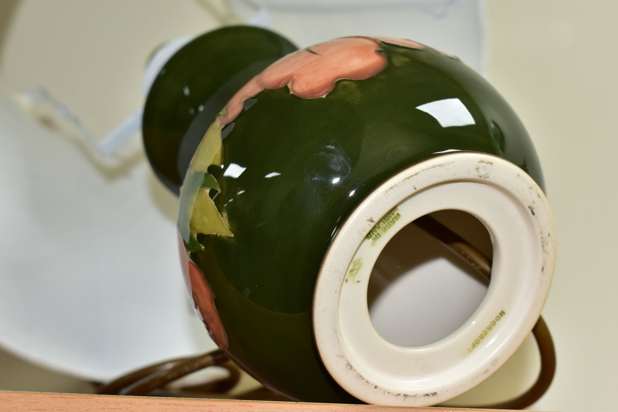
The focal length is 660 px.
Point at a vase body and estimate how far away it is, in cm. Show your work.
Position in the image: (317, 193)
Edge pixels: (206, 316), (447, 57)
Span in pixels = sqrt((447 - 206)**2 + (316 - 57)**2) = 354 px
True span ~ 14.8 cm
Depth = focal length * true span / span in pixels = 660 * 14.8 / 354 = 27.6 cm
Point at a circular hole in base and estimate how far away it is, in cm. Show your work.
Position in the image: (426, 281)
Edge pixels: (384, 337), (474, 217)
Span in pixels = sqrt((474 - 384)**2 + (337 - 217)**2) = 150 px
True span ~ 7.3 cm
Depth = focal length * true span / span in pixels = 660 * 7.3 / 150 = 32.1 cm
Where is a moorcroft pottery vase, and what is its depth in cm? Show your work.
Position in the image: (340, 205)
Edge pixels: (161, 70), (519, 341)
Span in pixels = sqrt((519 - 161)**2 + (341 - 70)**2) = 449 px
True span ~ 19.2 cm
Depth = focal length * true span / span in pixels = 660 * 19.2 / 449 = 28.2 cm
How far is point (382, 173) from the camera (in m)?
0.263
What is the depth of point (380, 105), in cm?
27.3
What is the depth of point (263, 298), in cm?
27.5
